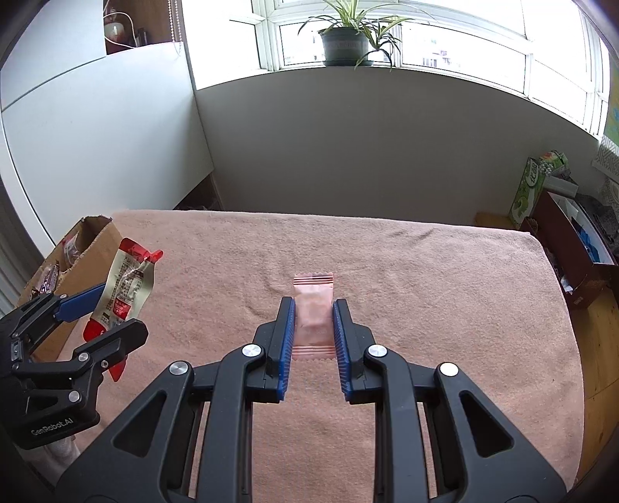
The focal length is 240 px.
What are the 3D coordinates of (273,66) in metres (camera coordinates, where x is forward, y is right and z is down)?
(1.109, -0.221, -1.051)

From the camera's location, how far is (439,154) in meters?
0.601

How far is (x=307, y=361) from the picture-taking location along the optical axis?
7.04 inches

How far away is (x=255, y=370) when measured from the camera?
0.236 feet

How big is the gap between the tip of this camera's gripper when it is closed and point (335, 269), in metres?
0.122

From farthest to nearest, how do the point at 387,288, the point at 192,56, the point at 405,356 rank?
the point at 192,56, the point at 387,288, the point at 405,356

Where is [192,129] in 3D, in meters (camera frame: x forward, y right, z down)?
(0.671, -0.402, -0.388)

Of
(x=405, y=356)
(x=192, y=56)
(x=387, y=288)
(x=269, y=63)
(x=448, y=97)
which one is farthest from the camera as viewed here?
(x=269, y=63)

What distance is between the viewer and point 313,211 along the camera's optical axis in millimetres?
853

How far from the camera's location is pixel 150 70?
0.420 metres

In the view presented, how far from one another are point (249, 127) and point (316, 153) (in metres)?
0.237

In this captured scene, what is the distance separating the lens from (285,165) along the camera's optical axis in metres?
0.757

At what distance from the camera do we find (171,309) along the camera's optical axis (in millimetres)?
225

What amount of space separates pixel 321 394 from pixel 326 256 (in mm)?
147

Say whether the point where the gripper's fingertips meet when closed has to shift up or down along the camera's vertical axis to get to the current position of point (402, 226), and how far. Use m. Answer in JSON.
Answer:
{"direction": "up", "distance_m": 0.059}

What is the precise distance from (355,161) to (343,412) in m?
0.677

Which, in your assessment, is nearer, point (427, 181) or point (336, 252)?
point (336, 252)

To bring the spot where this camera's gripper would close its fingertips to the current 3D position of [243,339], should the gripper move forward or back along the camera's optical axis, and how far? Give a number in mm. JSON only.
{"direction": "forward", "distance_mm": 69}

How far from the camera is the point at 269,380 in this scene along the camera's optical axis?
0.068m

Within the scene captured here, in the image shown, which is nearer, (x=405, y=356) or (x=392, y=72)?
(x=405, y=356)

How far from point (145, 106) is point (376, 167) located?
714mm

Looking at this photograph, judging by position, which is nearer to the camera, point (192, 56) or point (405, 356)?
point (405, 356)

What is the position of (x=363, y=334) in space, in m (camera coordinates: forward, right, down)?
(0.092, 0.022, 0.037)

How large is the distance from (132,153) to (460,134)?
912 millimetres

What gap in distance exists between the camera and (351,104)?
57.7 centimetres

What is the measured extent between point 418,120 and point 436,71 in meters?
0.166

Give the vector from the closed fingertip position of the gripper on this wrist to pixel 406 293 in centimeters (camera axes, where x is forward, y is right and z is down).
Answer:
(8.7, 9.2, 1.2)
